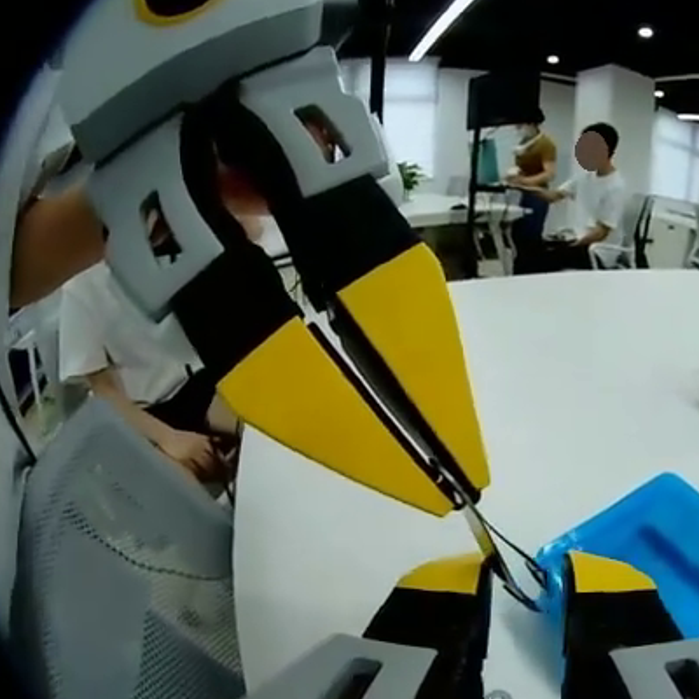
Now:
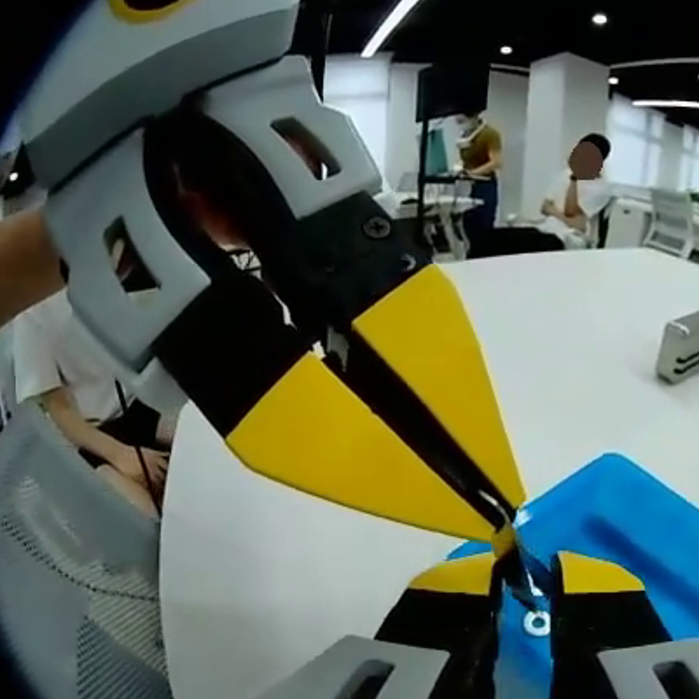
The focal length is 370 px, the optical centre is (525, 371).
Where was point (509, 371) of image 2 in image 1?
[570, 391]
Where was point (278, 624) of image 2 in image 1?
[361, 614]
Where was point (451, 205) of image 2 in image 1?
[502, 213]
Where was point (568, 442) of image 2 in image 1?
[625, 461]
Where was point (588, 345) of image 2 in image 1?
[641, 369]
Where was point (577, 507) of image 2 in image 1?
[635, 520]
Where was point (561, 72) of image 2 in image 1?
[608, 83]
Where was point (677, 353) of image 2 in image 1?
out of view
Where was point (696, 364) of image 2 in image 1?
out of view
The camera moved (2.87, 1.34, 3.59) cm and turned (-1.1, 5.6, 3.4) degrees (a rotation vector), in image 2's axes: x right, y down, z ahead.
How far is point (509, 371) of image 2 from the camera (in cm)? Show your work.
In image 1: (570, 391)
Lens distortion: small
Without the rotation = (570, 391) rotated by (1.1, -5.6, -3.4) degrees = (535, 382)
Parallax in x = 535 - 509 = 26 px
Pixels from centre = 535 - 525 = 10 px
Depth = (focal length * move right - pixels from centre * move ahead) / parallax = (370 * 2.87 - 10 * 3.59) / 26 = (1061.9 - 35.9) / 26 = 1026 / 26 = 39.5 cm
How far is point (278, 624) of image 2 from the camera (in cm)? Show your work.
In image 1: (361, 614)
Lens distortion: too large to triangulate
Estimated depth ~ 13.7 cm
